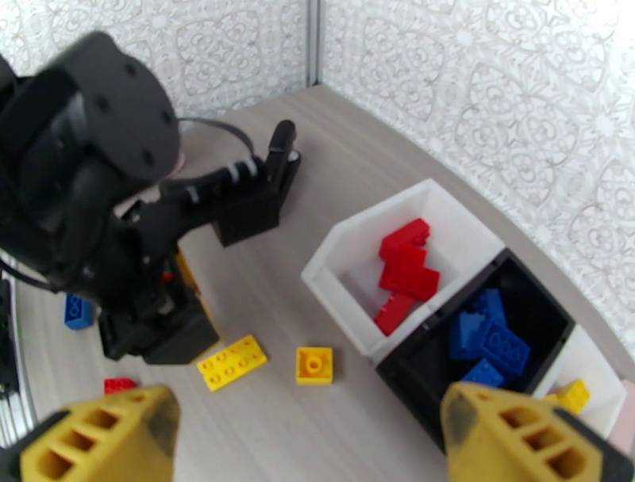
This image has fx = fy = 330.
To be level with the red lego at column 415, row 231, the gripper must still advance 28cm.
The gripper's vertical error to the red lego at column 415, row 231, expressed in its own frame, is 7cm down.
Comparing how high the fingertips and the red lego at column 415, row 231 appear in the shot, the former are lower.
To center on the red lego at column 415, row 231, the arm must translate right.
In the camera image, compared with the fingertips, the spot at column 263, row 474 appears lower.
